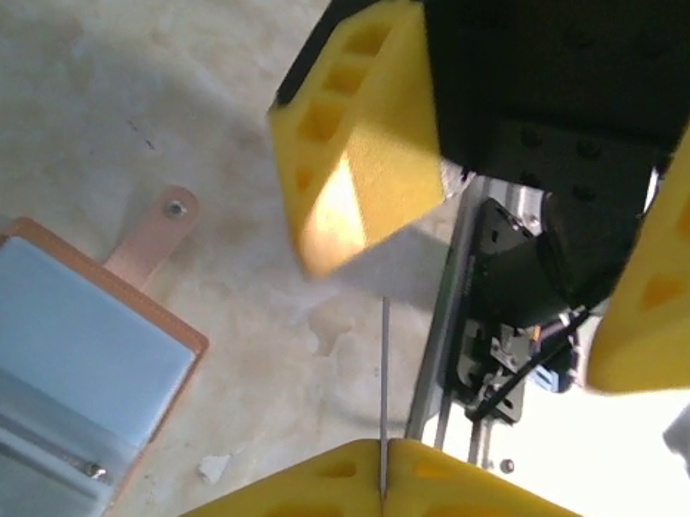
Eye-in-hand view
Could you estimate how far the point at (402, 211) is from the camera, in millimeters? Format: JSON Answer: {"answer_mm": 148}
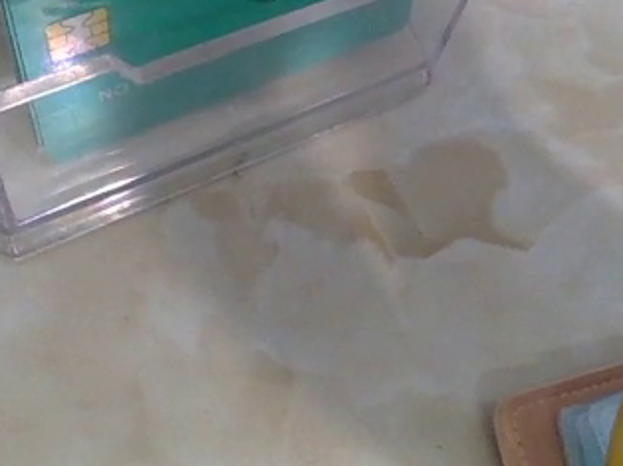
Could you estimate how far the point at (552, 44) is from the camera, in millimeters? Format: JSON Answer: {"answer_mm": 201}
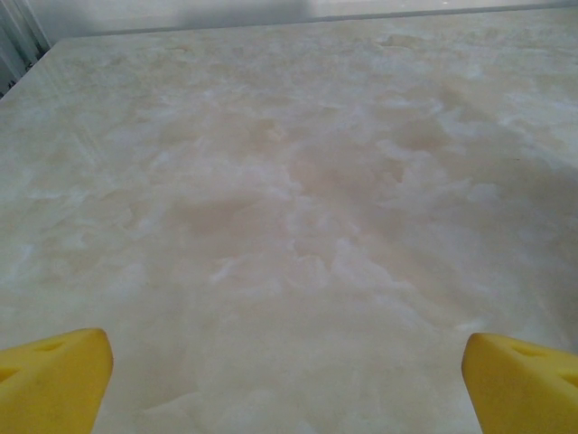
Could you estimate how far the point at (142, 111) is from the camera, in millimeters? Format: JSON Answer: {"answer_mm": 287}
